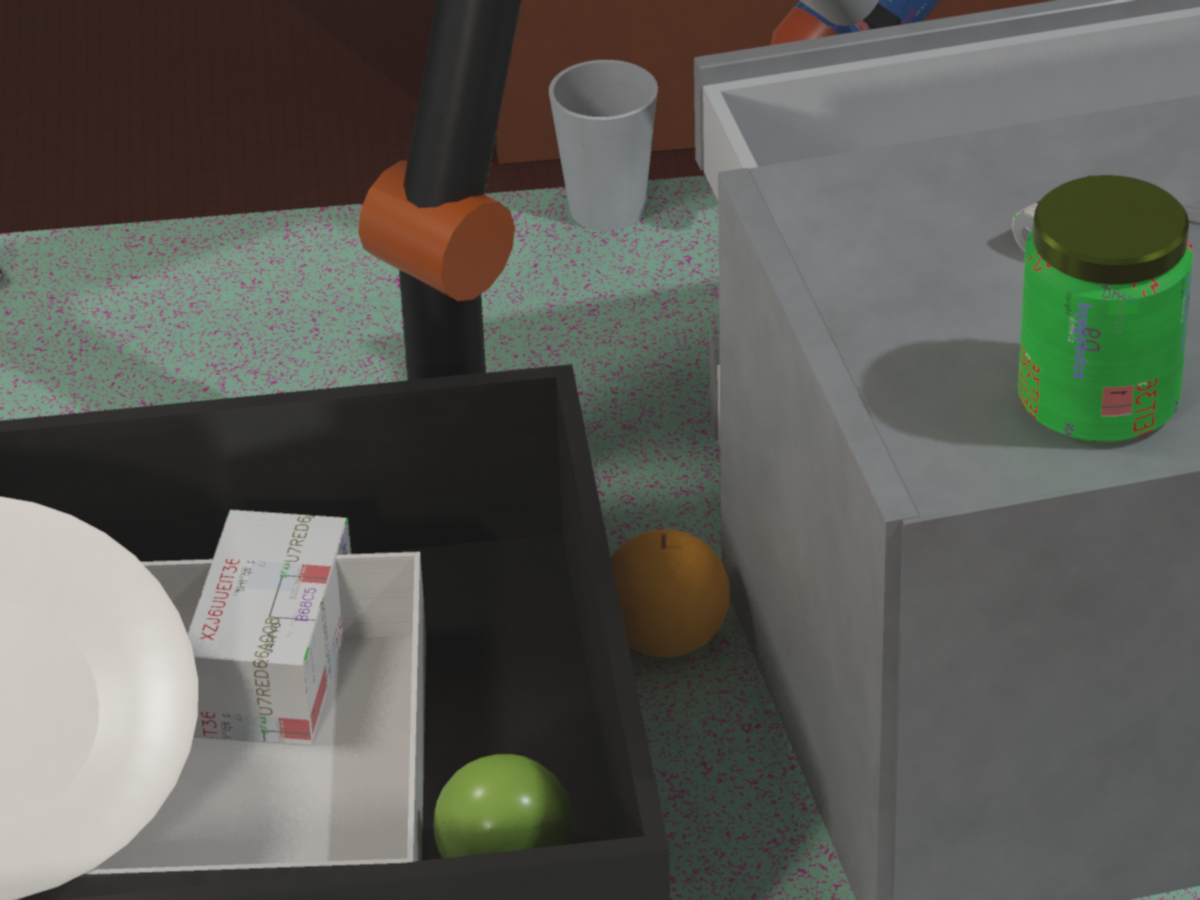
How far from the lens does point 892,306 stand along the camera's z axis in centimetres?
191.7

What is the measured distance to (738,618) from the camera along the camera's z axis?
216.7 centimetres

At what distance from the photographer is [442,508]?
220.4cm

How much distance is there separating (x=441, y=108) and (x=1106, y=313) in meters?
0.483

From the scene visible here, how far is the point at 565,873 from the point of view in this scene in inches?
73.01

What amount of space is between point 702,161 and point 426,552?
283 mm

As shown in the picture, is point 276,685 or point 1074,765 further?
point 276,685

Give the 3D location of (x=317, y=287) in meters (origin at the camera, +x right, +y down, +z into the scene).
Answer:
(-0.183, -0.105, 2.433)

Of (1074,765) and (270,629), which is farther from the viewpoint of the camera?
(270,629)

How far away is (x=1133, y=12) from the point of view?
7.154ft

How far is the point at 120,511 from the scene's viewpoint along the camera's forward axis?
217.5 centimetres

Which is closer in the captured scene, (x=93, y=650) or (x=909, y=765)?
(x=909, y=765)

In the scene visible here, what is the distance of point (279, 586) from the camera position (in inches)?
82.62

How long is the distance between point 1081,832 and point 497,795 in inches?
11.94

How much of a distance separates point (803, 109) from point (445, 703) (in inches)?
15.64

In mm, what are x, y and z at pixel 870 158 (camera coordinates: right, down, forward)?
(146, -157, 2022)

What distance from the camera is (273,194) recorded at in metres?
3.639
